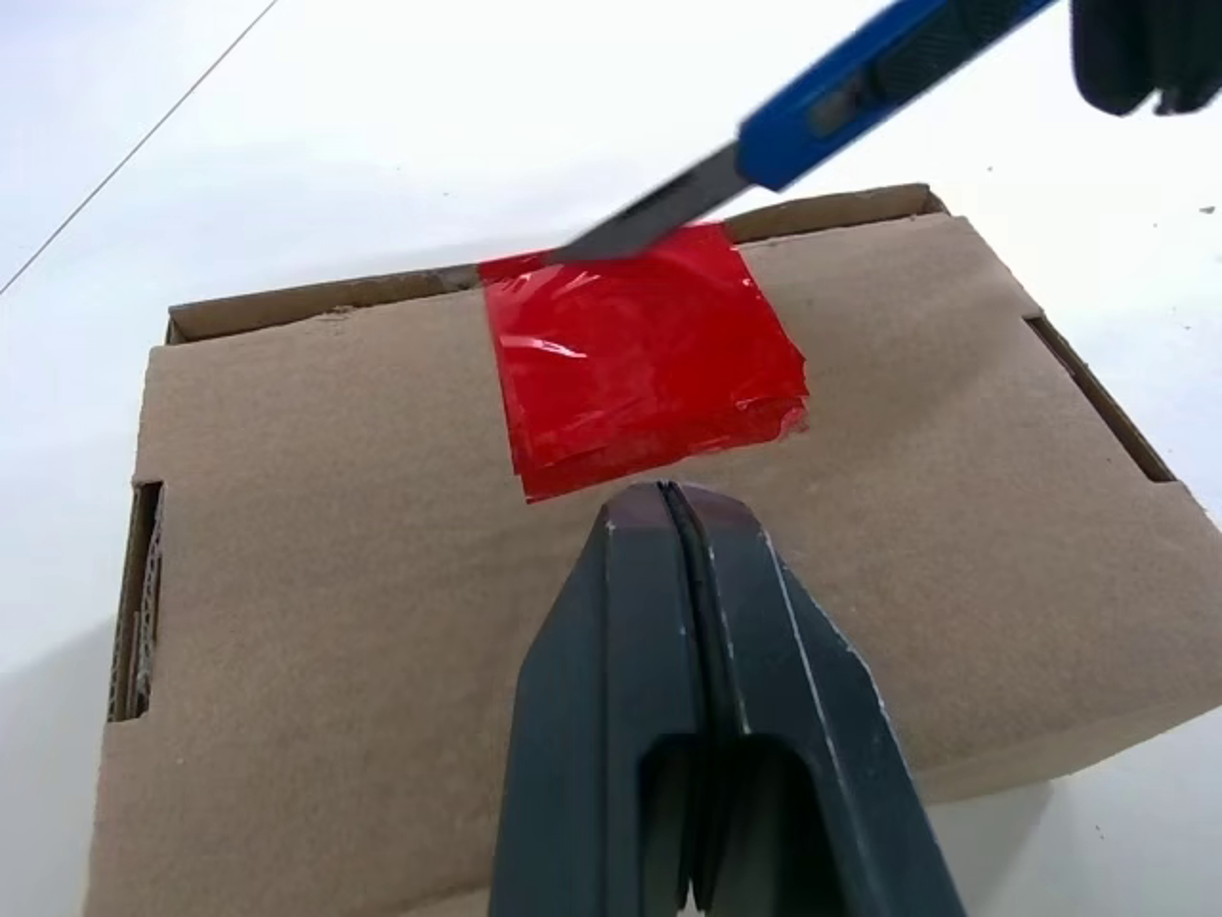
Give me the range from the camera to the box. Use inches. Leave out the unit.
4.0

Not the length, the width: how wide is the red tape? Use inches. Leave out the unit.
1.9

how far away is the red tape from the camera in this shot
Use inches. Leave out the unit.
4.8

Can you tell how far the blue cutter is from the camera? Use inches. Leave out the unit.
3.9

